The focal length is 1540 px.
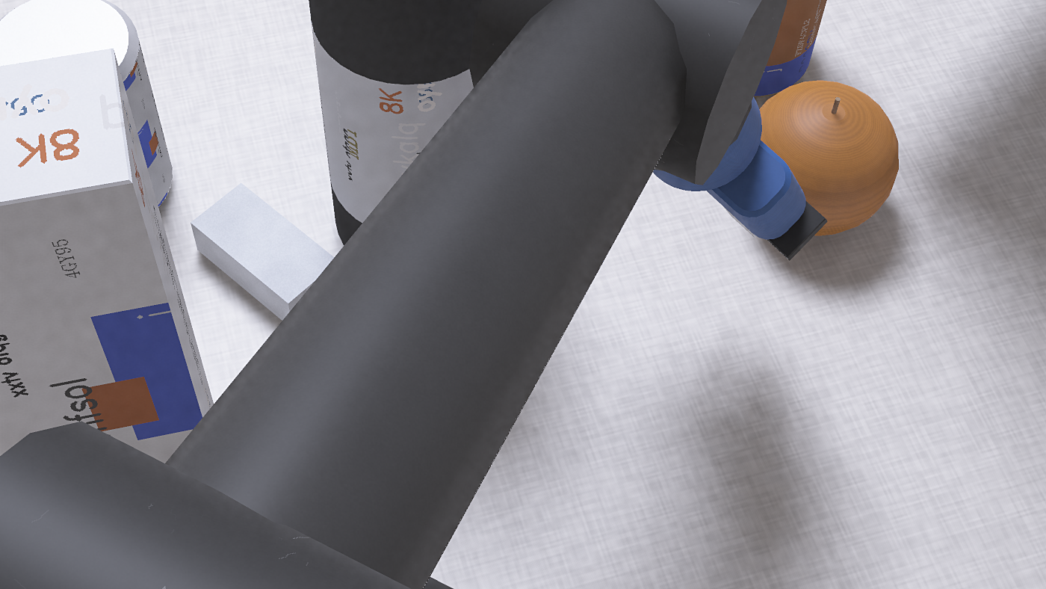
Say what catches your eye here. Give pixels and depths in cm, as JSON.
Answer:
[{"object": "block", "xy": [259, 249], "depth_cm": 77.5}]

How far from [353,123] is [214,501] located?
43.7 cm

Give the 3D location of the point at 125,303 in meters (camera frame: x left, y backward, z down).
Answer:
(0.128, -0.495, 0.003)

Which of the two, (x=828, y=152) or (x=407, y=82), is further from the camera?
(x=828, y=152)

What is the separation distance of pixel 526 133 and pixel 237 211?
409 mm

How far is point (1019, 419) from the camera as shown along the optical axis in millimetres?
764

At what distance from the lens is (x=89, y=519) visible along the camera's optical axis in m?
0.263

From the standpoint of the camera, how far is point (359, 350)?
32.5 centimetres

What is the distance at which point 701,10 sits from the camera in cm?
48.2

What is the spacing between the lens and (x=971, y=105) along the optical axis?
87.4 cm

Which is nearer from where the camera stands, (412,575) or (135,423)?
(412,575)

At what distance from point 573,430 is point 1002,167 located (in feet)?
0.960

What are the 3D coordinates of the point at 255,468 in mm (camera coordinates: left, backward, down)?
(51, -292, 33)

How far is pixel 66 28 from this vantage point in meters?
0.738

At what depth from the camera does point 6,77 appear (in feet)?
1.526

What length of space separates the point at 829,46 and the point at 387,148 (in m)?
0.315

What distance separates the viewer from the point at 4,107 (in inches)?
18.07

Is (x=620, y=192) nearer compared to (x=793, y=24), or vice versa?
(x=620, y=192)
